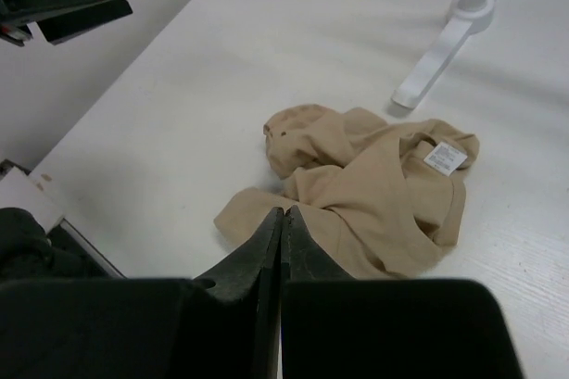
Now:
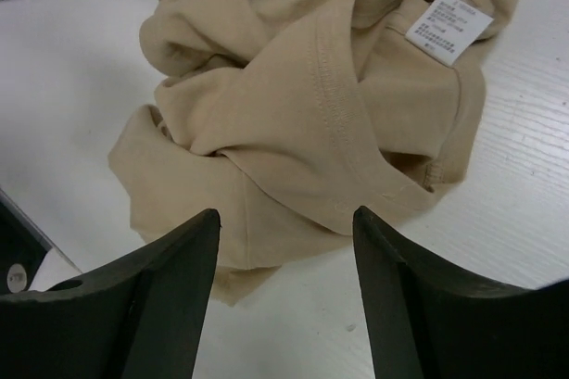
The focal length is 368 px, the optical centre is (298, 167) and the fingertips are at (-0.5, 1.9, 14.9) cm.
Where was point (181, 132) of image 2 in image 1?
[305, 195]
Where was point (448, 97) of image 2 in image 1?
[447, 192]
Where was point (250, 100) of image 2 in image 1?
[350, 181]
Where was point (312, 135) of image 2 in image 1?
[381, 203]
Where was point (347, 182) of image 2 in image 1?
[396, 232]
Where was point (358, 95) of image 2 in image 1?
[404, 185]
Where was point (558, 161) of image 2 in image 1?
[508, 238]
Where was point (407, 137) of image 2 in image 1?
[426, 211]
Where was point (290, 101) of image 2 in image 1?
[371, 184]
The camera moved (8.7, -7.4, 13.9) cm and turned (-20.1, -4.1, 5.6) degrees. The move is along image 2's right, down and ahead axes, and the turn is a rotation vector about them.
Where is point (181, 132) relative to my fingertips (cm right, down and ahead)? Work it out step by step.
Match in image 1: (305, 195)
Lens distortion: small
Without the rotation = (305, 195) rotated by (20.1, 4.1, -5.6) degrees = (329, 61)
Shift in x = 329 - 181 = 148 px
Pixels from centre = 329 - 298 = 31 px
Depth = (focal length * move right - pixels from centre * move ahead) / shift = (368 * 8.7 - 31 * 13.9) / 148 = (3201.6 - 430.9) / 148 = 2770.7 / 148 = 18.7 cm
Right of the camera = (x - centre x) * depth / focal length = (181 - 298) * 18.7 / 368 = -5.9 cm
Down from the camera = (y - centre y) * depth / focal length = (132 - 167) * 18.7 / 368 = -1.8 cm
Offset = (right, down, depth) - fingertips = (-5.9, -1.8, 18.7) - (-0.5, 1.9, 14.9) = (-5.4, -3.7, 3.8) cm
Between the fingers? no
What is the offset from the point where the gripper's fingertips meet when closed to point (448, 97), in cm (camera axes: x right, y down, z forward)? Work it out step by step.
Match in image 1: (447, 192)
Lens distortion: small
Without the rotation = (447, 192) rotated by (20.1, 4.1, -5.6) degrees = (482, 41)
Shift in y = 41 - 97 = -56 px
Pixels from centre = 41 - 167 = -126 px
Depth = (focal length * move down - pixels from centre * move ahead) / shift = (368 * (-7.4) - (-126) * 13.9) / (-56) = (-2723.2 - (-1751.4)) / (-56) = -971.8 / (-56) = 17.4 cm
Right of the camera = (x - centre x) * depth / focal length = (448 - 298) * 17.4 / 368 = 7.1 cm
Down from the camera = (y - centre y) * depth / focal length = (97 - 167) * 17.4 / 368 = -3.3 cm
Offset = (right, down, depth) - fingertips = (7.1, -3.3, 17.4) - (-0.5, 1.9, 14.9) = (7.6, -5.2, 2.5) cm
Between the fingers? no
